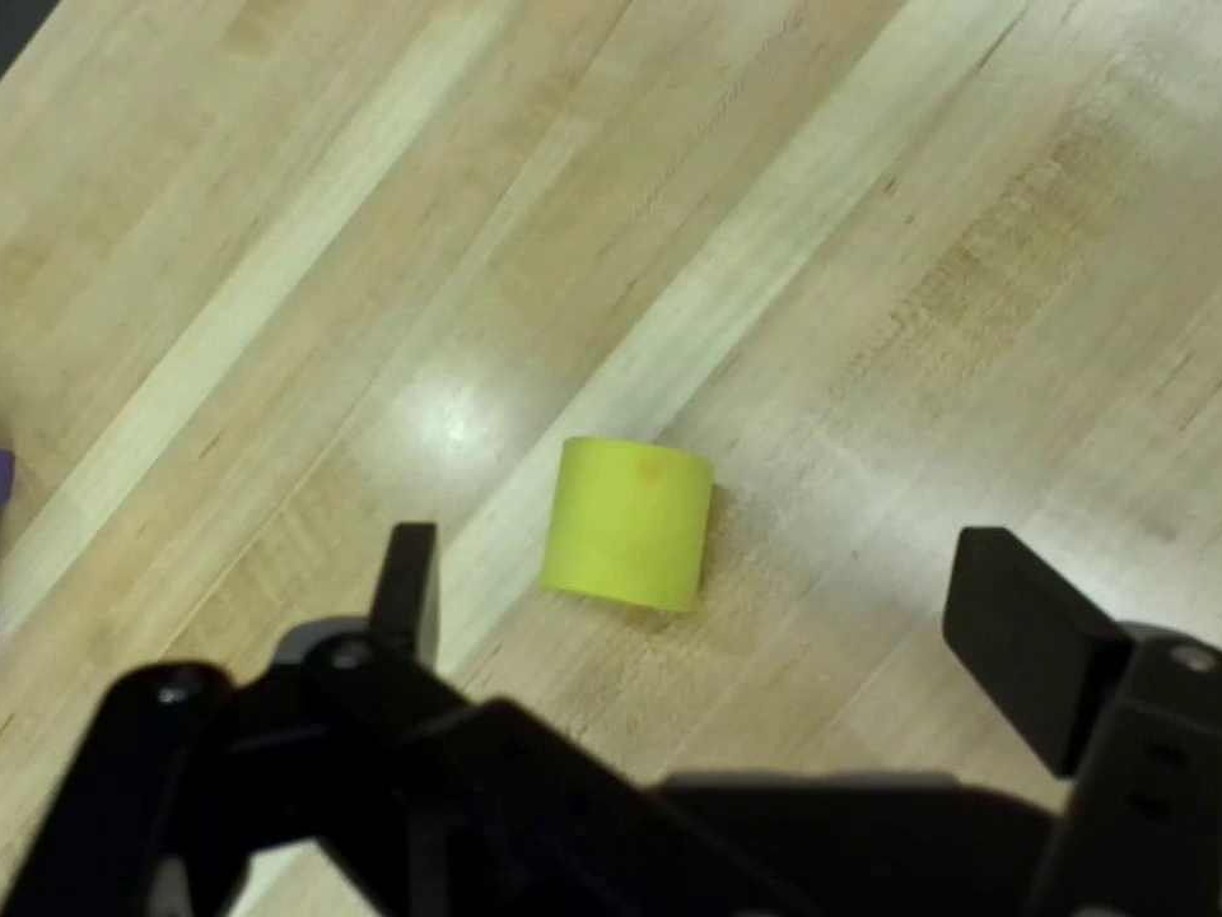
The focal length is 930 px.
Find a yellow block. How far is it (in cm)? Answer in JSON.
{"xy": [634, 485], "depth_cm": 21.3}
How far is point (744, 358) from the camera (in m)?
0.246
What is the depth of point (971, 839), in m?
0.087
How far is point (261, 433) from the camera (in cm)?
30.6
